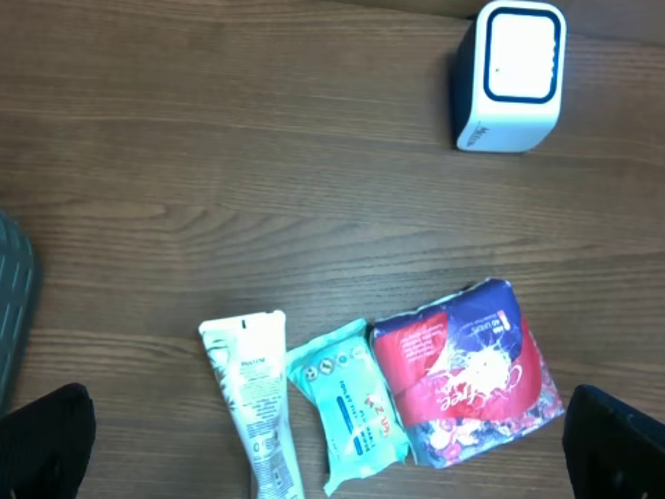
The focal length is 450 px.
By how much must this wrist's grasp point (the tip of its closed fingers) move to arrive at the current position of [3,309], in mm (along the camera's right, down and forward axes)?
(-236, 10, 223)

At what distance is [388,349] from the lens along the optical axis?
0.37 meters

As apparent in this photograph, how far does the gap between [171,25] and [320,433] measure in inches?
17.23

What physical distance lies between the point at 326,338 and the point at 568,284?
0.835 feet

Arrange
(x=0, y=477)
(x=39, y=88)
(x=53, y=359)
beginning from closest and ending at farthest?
(x=0, y=477) → (x=53, y=359) → (x=39, y=88)

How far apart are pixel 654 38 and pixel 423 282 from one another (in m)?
0.42

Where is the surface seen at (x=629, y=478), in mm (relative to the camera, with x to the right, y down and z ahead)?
(47, 36, 71)

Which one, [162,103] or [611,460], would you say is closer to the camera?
[611,460]

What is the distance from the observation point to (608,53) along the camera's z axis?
0.53 m

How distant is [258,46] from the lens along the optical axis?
477 mm

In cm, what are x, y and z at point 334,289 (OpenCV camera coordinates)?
(0.2, 3.8, 43.1)

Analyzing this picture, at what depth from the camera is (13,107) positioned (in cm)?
43.1

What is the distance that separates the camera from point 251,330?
39.1cm

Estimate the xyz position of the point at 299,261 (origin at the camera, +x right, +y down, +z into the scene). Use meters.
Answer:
(-0.032, 0.011, 0.432)

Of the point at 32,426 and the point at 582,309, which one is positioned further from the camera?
the point at 582,309

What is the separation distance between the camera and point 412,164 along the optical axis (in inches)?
18.45

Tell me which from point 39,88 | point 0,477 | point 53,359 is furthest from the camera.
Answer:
point 39,88

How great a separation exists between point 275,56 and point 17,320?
34.7 centimetres

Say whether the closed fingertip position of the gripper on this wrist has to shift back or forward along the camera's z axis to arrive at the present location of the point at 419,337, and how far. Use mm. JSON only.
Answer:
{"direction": "forward", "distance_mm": 278}

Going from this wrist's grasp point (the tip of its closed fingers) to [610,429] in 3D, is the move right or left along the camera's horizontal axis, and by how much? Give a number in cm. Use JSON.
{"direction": "right", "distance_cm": 5.1}

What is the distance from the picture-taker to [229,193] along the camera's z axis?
1.438 ft

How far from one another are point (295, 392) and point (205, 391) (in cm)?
8.0

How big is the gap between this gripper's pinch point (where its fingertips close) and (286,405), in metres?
0.30

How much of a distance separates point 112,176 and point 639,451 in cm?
45.4

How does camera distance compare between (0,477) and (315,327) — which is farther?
(315,327)

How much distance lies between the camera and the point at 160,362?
39.7 cm

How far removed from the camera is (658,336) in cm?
46.0
